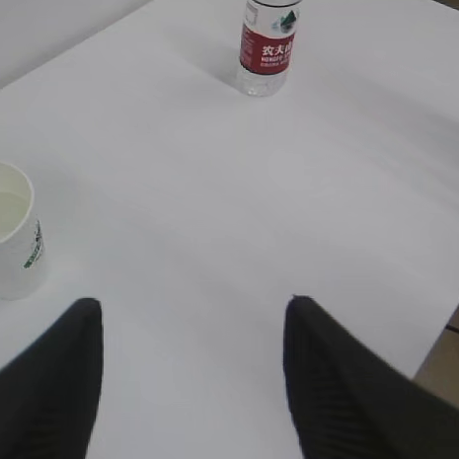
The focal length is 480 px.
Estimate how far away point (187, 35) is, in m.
0.706
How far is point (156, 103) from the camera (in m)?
0.622
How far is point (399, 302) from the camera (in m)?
0.461
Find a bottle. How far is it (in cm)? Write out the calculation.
Position in the image: (270, 17)
Endpoints: (241, 35), (292, 42)
Size in pixels = √((292 - 241)² + (42 - 35)²) = 51 px
True size ≈ 6.1 cm
Distance from the camera = focal length × true size / size in pixels = 480 × 6.1 / 51 = 57.4 cm
